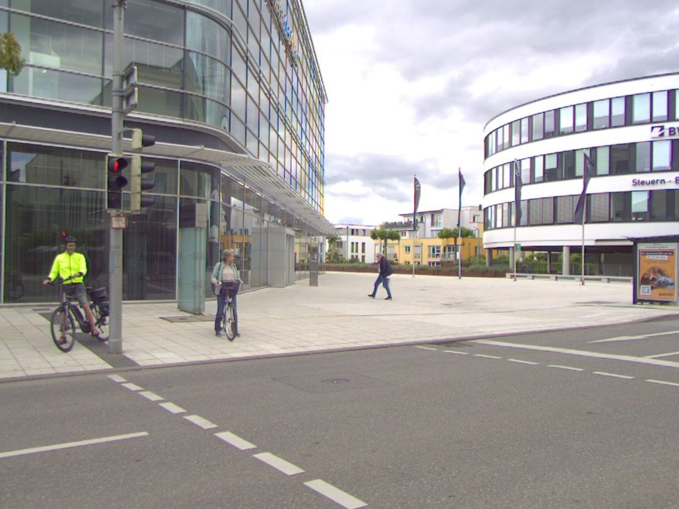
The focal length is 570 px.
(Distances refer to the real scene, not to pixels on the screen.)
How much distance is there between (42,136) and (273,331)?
26.0ft

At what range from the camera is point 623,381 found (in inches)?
305

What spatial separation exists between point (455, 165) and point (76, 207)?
3980cm

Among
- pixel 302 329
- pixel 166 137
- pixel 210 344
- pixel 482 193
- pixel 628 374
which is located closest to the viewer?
pixel 628 374

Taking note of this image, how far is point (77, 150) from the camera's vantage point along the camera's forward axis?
15518 millimetres

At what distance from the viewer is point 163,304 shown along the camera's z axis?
14.9 meters

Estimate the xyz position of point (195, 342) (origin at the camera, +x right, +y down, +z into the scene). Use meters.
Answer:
(-2.56, 1.50, 9.89)

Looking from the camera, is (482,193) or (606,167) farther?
(482,193)

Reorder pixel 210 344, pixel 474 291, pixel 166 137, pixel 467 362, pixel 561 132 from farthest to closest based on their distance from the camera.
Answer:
pixel 561 132 → pixel 474 291 → pixel 166 137 → pixel 210 344 → pixel 467 362

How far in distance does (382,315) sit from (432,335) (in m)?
3.29

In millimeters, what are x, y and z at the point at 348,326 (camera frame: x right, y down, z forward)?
(150, 1543, 12892)

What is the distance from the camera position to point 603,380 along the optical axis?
7703mm

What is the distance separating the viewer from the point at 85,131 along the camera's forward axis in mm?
13159

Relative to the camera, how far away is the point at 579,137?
167 ft

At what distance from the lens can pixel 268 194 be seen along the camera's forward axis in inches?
1145

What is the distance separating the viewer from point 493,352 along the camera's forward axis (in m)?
10.1

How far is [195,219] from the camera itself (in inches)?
551

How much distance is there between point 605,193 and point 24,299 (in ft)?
154

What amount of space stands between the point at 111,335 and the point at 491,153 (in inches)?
2179

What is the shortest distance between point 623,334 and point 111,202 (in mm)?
10704

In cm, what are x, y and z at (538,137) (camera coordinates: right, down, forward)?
(1731, -996, 5354)

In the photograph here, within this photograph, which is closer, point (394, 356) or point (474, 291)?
point (394, 356)

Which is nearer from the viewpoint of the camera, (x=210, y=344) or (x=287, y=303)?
(x=210, y=344)
